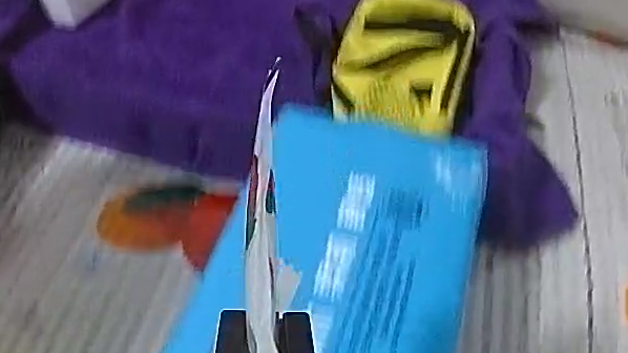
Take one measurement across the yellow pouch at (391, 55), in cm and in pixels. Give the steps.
Actual size: about 7.5 cm
Edge pixels: (337, 46), (469, 70)
Size in pixels = sqrt((469 - 337)^2 + (70 - 46)^2) = 134 px
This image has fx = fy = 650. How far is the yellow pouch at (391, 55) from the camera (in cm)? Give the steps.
Depth = focal length * actual size / size in pixels = 650 * 7.5 / 134 = 36.4 cm
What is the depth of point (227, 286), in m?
0.207
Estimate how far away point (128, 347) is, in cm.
25.5
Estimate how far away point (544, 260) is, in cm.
27.4
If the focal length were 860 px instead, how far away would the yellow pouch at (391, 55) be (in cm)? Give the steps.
Depth = focal length * actual size / size in pixels = 860 * 7.5 / 134 = 48.1 cm
